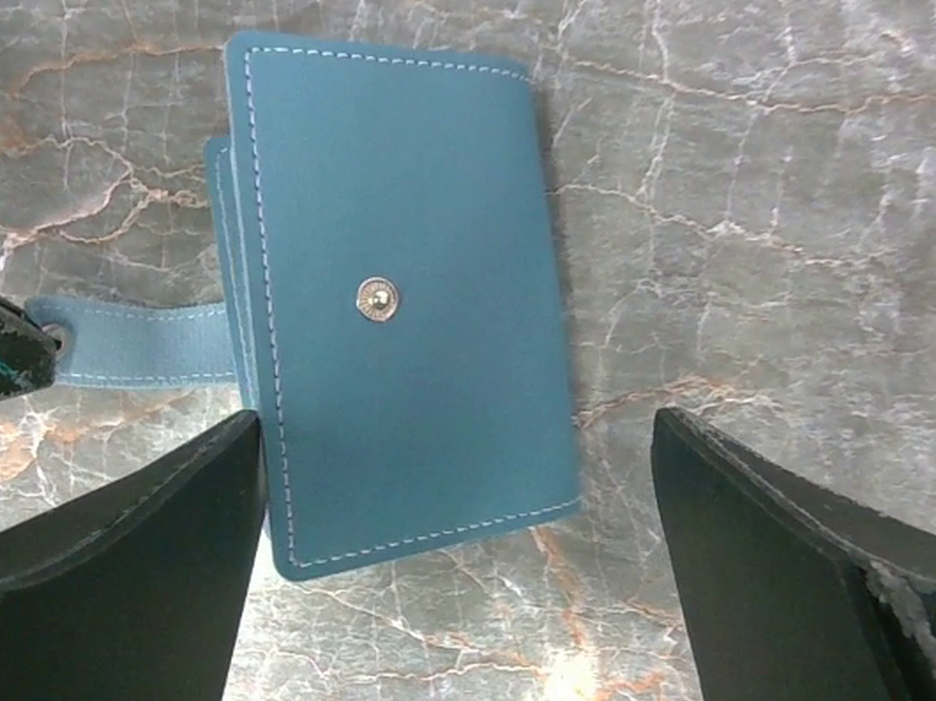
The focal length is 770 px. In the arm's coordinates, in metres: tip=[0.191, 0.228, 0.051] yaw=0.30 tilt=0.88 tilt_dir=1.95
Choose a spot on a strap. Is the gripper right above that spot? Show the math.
Strap: pixel (150, 348)
Going straight down, the gripper lands at: (468, 418)
Offset right in the image ≈ -0.083 m
Offset up in the image ≈ 0.014 m
Image right, in the arm's axes = (cos(yaw), sin(yaw)) = (cos(0.30), sin(0.30)) = (0.955, 0.296)
Image up, in the arm's axes = (-sin(yaw), cos(yaw)) = (-0.296, 0.955)
Move = offset right × image right + offset up × image up = -0.083 × (0.955, 0.296) + 0.014 × (-0.296, 0.955) = (-0.083, -0.011) m
New position = tip + move = (0.191, 0.228) + (-0.083, -0.011) = (0.108, 0.217) m
Distance to move = √((-0.083)² + (-0.011)²) = 0.084 m
Lined up (within 0.02 m)? 0.084 ≥ 0.02, so no
